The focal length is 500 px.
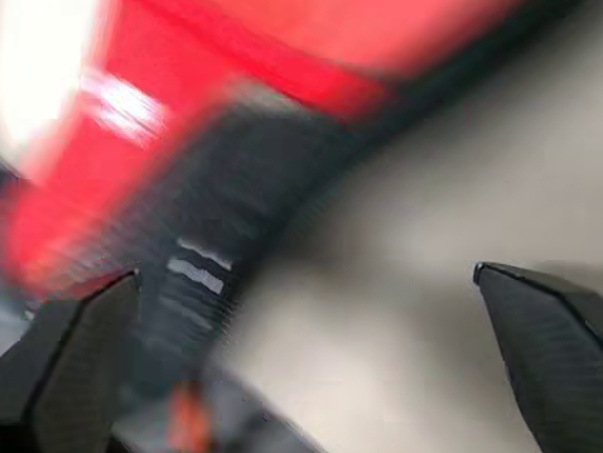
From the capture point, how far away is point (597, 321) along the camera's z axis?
74 millimetres

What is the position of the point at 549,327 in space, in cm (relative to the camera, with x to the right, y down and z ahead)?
(3.9, 1.6, 8.1)

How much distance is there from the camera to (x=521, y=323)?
90 millimetres

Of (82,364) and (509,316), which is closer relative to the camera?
(82,364)

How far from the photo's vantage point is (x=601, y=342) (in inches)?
2.75

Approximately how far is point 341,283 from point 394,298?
15mm

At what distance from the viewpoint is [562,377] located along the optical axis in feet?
0.25

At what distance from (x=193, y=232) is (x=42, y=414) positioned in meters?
0.07

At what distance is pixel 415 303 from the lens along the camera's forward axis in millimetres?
122

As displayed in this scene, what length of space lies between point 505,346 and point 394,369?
1.31 inches

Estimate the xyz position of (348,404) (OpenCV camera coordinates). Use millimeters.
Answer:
(12, 46, 128)

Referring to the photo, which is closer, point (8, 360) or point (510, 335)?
point (8, 360)

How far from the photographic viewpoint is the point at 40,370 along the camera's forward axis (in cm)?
6.1

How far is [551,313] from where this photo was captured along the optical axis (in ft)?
0.26

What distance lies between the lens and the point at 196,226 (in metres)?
0.13

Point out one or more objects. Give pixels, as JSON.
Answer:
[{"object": "case", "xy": [237, 150]}]

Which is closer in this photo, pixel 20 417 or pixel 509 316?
pixel 20 417
